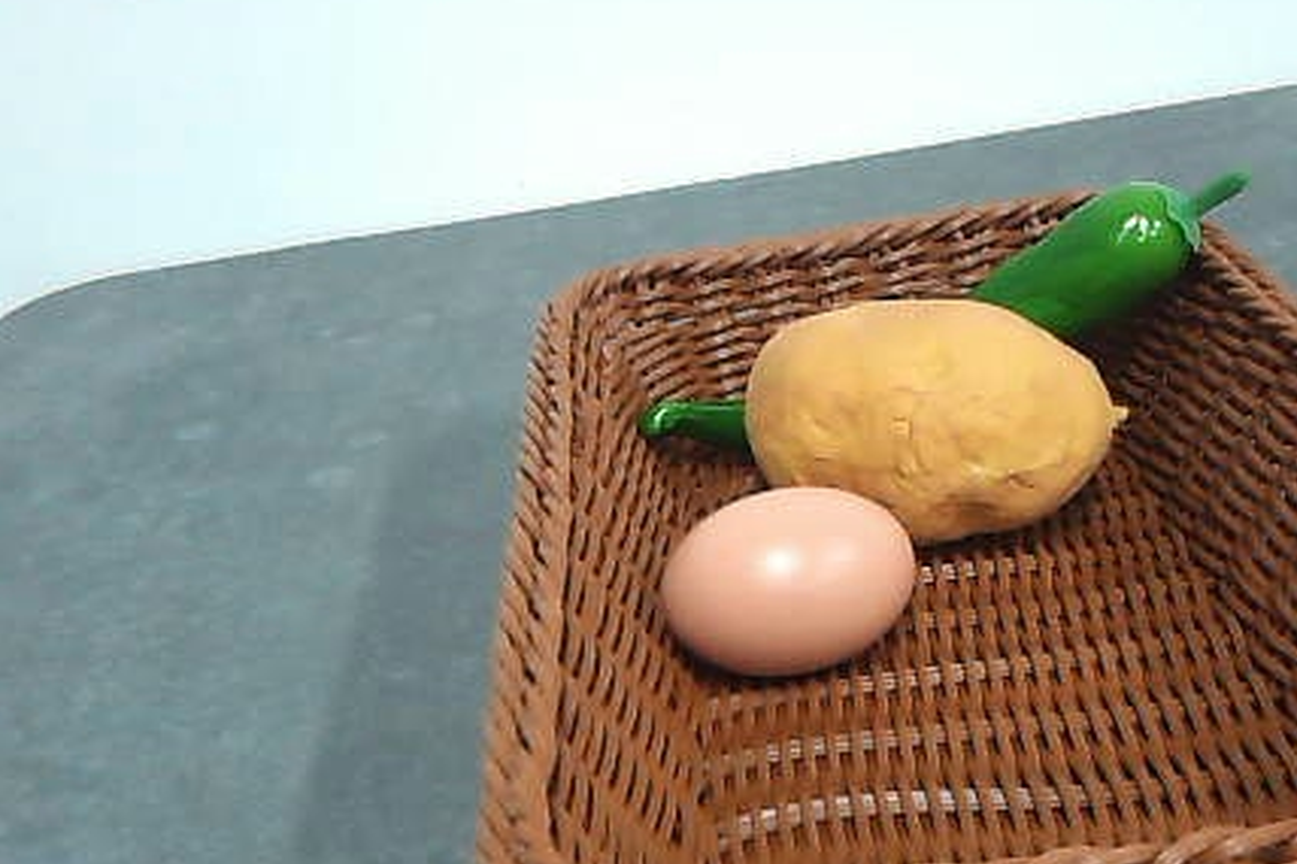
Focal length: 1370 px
Suppose the frame were flipped horizontally; would the egg at pixel 789,577 then be rightward of the green chili pepper at pixel 1095,253?
yes
In top-left-origin pixel coordinates, is the y of the orange-brown round fruit at pixel 928,416 minus the y of the green chili pepper at pixel 1095,253 positive or negative?
positive
Which would a vertical shutter slit moving right-to-left across the frame expose last, the green chili pepper at pixel 1095,253 or the egg at pixel 789,577?
the egg
